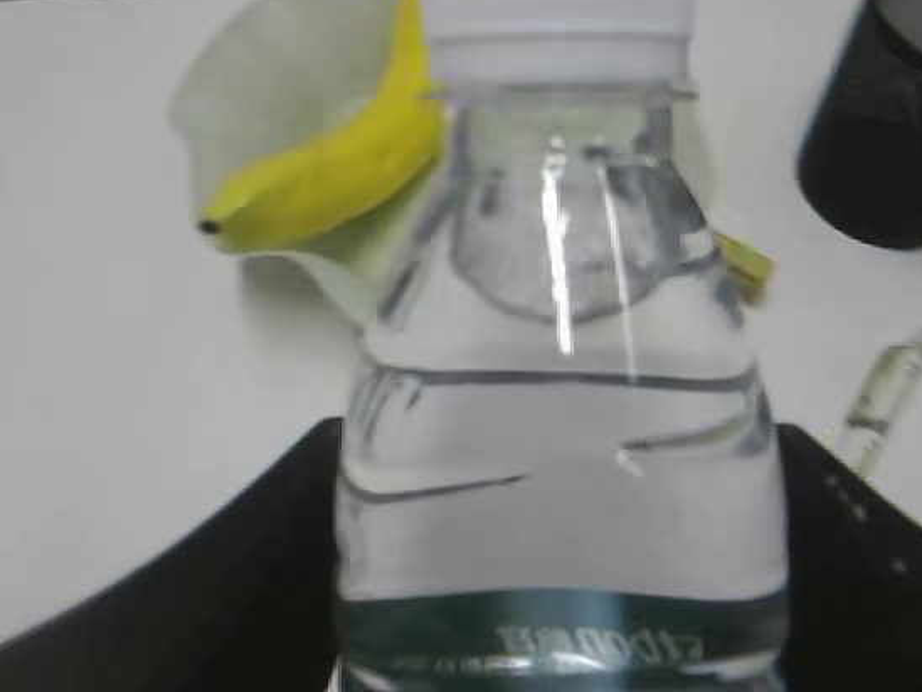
If this photo is mirrored horizontally, which side of the banana near x=300, y=191 will the bottle near x=562, y=502 be on, right or left?
Answer: left
Trimming the image from the top edge downward, which of the bottle near x=562, y=502 or the banana near x=300, y=191 stays visible longer?
Answer: the bottle
Quick one: tapping the bottle near x=562, y=502 to move it nearer the banana near x=300, y=191. right or left side, as seen in the image?
Answer: right
